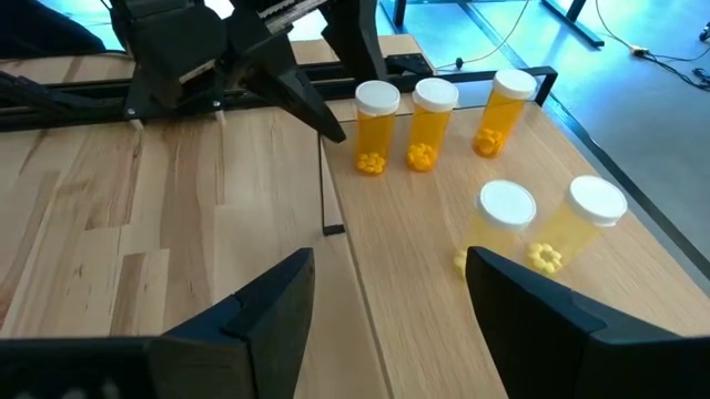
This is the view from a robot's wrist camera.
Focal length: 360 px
Input: How far should I advance the hand so its fingertips are level with the white cap @ (375, 93)?
Output: 12.9 cm from the fingertips.
Input: The white cap @ (375, 93) relative to the end effector axis, up/down, as seen from the wrist camera?
Output: Shift 4.0 cm up to line up.
Input: quick check: the yellow-orange medicine bottle @ (514, 82) left or right of the tool tip
Output: Pretty sure it's right.
Input: Give the along-axis distance from the fingertip plane to the yellow-orange medicine bottle @ (514, 82).
Output: 14.7 cm forward.
Input: How far sideways must you move the gripper to be aligned with the white cap @ (375, 93)?
Output: 0.3 cm to the left, roughly.
